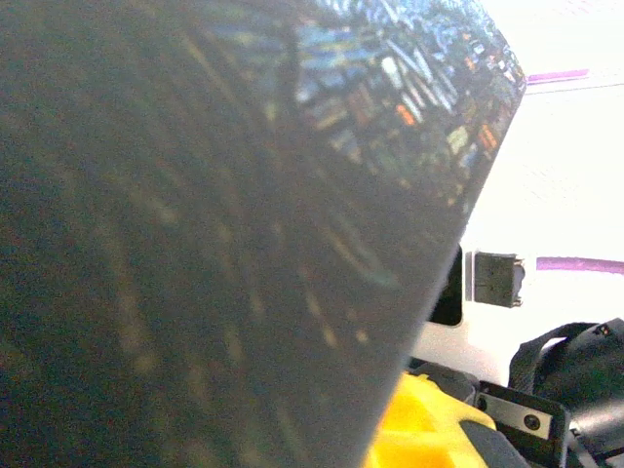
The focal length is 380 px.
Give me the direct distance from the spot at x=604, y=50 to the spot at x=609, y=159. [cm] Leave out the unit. 17.5
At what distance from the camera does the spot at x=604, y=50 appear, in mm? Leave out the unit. 583
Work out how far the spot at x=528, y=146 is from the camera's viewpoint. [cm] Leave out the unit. 69.0
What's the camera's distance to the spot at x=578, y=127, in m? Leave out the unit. 0.667
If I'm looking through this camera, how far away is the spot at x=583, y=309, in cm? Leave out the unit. 61.3
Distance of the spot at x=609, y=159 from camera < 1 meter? yes
